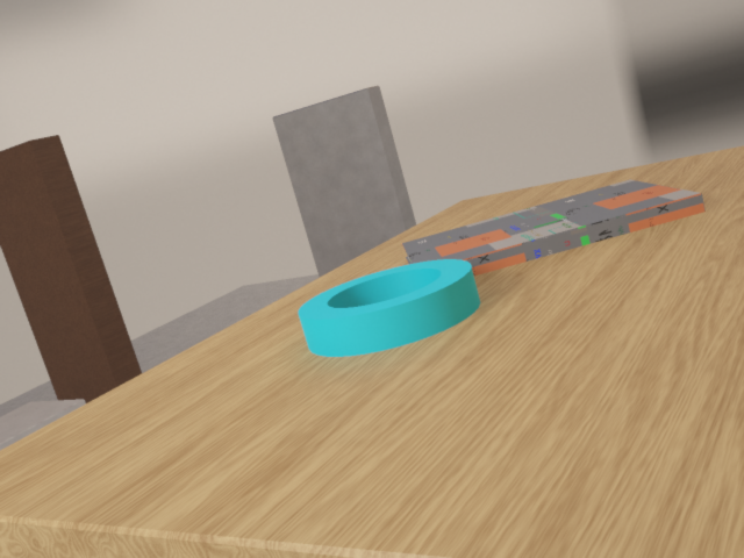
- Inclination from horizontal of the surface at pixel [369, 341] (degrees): 90
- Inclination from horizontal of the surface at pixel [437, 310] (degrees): 90
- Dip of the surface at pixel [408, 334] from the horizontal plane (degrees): 90
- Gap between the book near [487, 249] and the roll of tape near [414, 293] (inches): 0.6
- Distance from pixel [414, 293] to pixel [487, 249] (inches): 5.4
